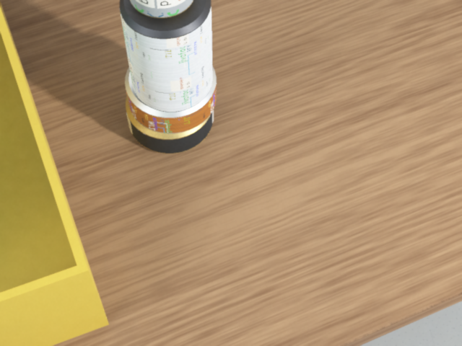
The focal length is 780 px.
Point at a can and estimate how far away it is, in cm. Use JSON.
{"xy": [170, 55], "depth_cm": 62.8}
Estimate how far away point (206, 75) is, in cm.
68.0
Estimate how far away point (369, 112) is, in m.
0.790
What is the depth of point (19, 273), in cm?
69.4
